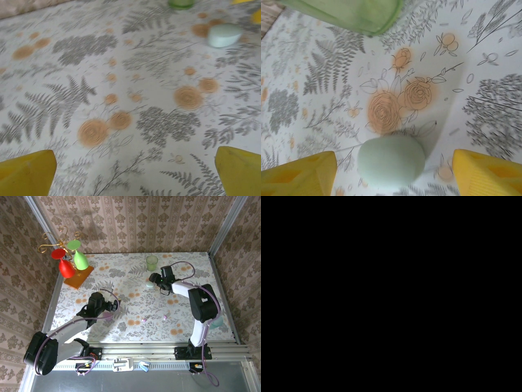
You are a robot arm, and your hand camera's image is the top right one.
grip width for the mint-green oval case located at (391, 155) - 4.0 centimeters
